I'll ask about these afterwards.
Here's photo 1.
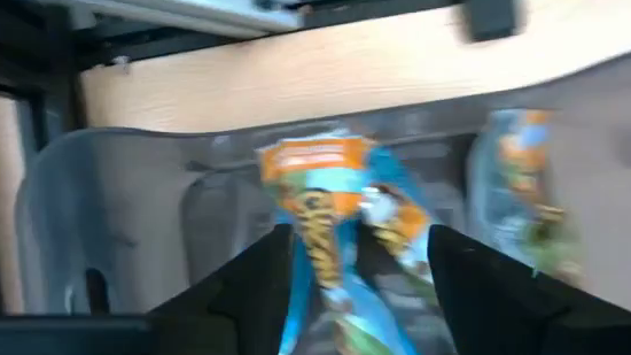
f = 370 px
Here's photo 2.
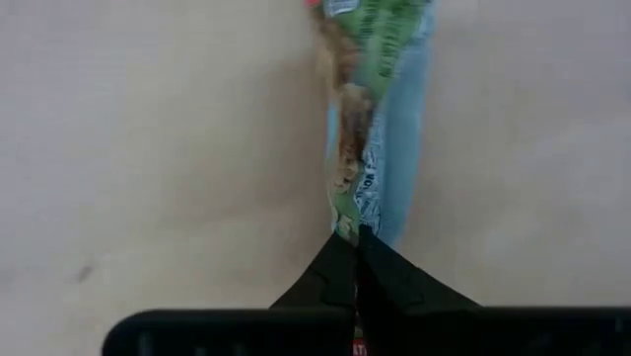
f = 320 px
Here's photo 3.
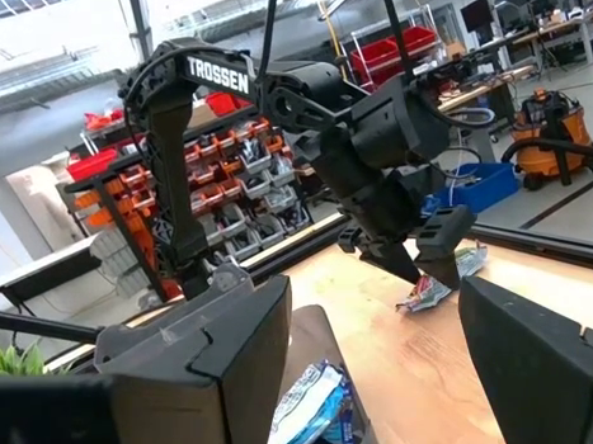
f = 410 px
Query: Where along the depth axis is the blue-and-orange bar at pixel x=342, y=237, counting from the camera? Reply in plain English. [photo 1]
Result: Around 5.5 in.
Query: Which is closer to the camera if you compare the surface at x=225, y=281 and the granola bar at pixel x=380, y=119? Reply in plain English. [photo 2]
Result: The granola bar at pixel x=380, y=119, it seems.
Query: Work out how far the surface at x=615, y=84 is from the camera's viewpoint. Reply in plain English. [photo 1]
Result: About 6.7 in from the camera.
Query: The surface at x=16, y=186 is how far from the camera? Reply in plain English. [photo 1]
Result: Roughly 7.2 in.
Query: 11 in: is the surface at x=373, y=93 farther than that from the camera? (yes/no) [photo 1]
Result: No.
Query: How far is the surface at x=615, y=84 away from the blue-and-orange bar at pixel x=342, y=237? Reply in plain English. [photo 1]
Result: Looks like 5.9 in.
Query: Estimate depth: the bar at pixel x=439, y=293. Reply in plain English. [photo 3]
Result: It's about 17.4 in away.
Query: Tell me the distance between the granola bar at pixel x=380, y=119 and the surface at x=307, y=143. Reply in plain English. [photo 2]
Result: approx 1.0 in
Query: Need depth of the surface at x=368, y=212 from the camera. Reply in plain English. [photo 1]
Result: Approximately 5.5 in.
